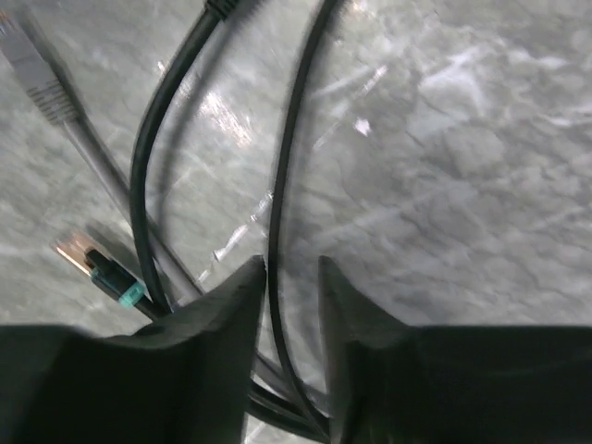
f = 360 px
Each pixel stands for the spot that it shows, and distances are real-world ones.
How far is the spot at x=170, y=240 located from the spot at x=375, y=166? Roughly is fine. Reply in plain English. Close to 4 inches.
For this image, determine the depth of the spot at x=557, y=302. Roughly is fine. Reply in plain English. Looks like 6 inches.
Find the real distance, not the image one, between the spot at x=557, y=302 and the spot at x=258, y=353. Roughly is fine. Reply in plain English. 5 inches
How much more depth does the spot at x=258, y=353 have than the spot at x=451, y=174? Roughly is fine. Reply in plain English. My estimate is 2 inches.
How far into the scene is the spot at x=170, y=240, counting from the camera? Roughly is fine. Reply in plain English. Somewhere near 7 inches.
Is the spot at x=375, y=166 nearer to the point the photo was taken from than the spot at x=247, y=297? (Y/N) N
